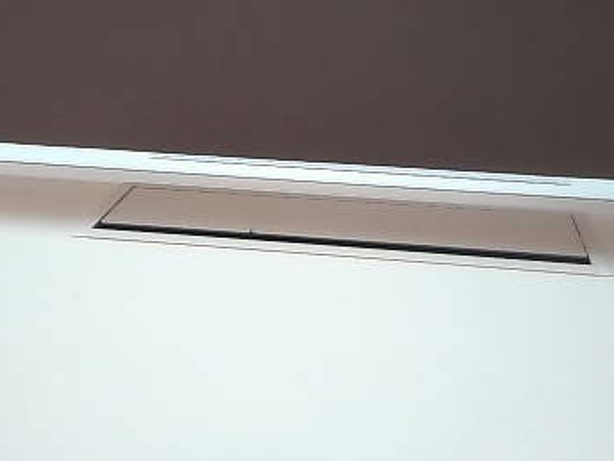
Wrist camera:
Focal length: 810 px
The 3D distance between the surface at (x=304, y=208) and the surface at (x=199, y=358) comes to 231 millimetres.
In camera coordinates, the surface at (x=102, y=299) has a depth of 520 millimetres.
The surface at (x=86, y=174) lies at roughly 735 millimetres from the camera.
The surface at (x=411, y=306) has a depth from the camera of 517 millimetres.
